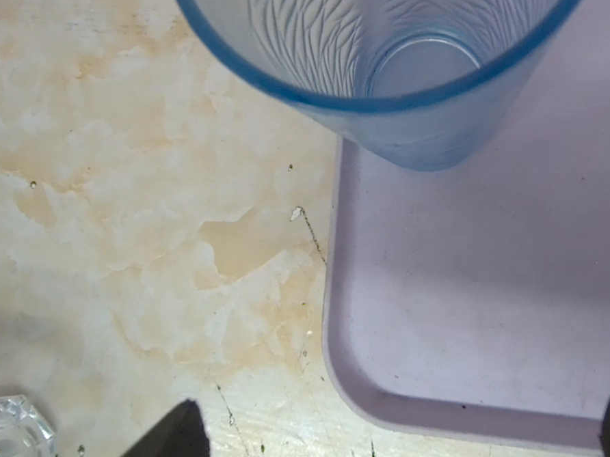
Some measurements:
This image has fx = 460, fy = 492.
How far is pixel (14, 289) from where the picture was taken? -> 276 millimetres.
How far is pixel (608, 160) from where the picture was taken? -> 177 millimetres.
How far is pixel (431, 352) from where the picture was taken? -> 203 millimetres.
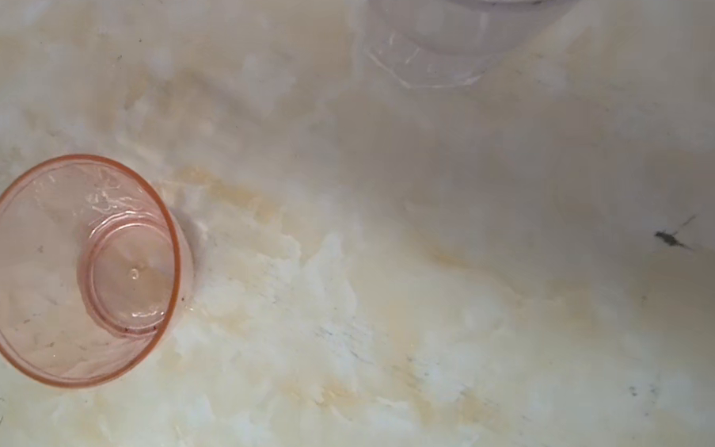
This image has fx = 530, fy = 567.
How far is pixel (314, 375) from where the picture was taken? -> 240 millimetres.
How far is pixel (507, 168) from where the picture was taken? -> 260 millimetres.
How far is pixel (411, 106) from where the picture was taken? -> 259 millimetres.
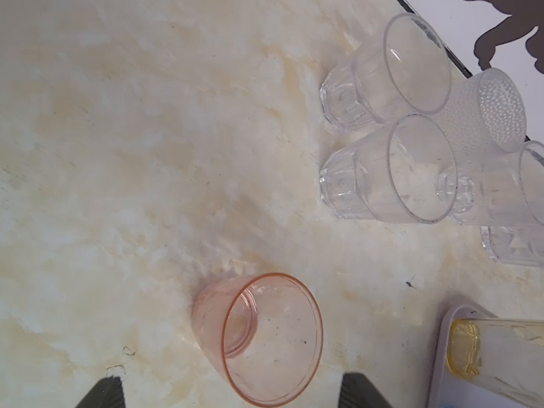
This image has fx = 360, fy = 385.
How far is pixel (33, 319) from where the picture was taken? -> 214 millimetres.
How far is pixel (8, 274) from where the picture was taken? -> 209 millimetres.
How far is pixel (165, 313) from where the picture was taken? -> 261 millimetres.
